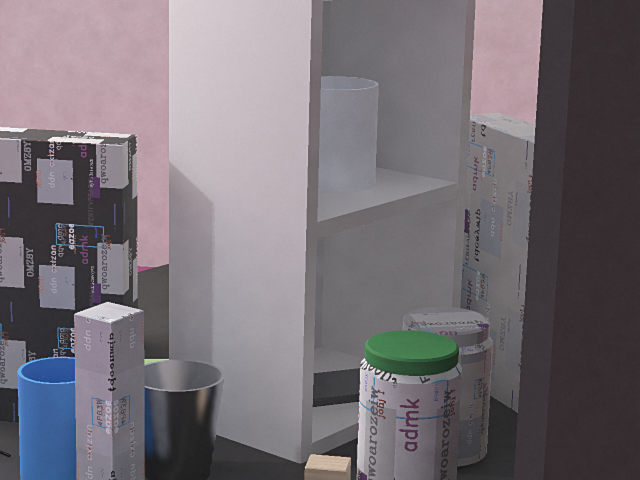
Input: Depth reading at the cup at pixel (181, 418)?
(1) 0.73 m (2) 1.38 m (3) 2.63 m
Output: 2
Input: The mug at pixel (47, 419) is how far from the camera?
(1) 0.76 m (2) 0.43 m (3) 2.44 m (4) 1.36 m
Output: 4
Input: What's the depth to pixel (189, 464)?
(1) 0.32 m (2) 0.52 m (3) 1.40 m (4) 0.86 m
Output: 3
Input: Is pixel (39, 327) more than 1 m from where the picture was taken?
(1) Yes (2) No
Output: 1
Input: What's the camera depth reading for pixel (116, 414)?
(1) 0.65 m (2) 1.31 m (3) 2.67 m (4) 0.32 m
Output: 2
Input: how far between the jar at pixel (409, 407) and the mug at pixel (47, 419)
(1) 0.31 m (2) 0.17 m
Output: 1
Input: How far back from the lens is pixel (266, 158)?
(1) 0.41 m (2) 0.76 m (3) 1.42 m (4) 0.22 m
Output: 3
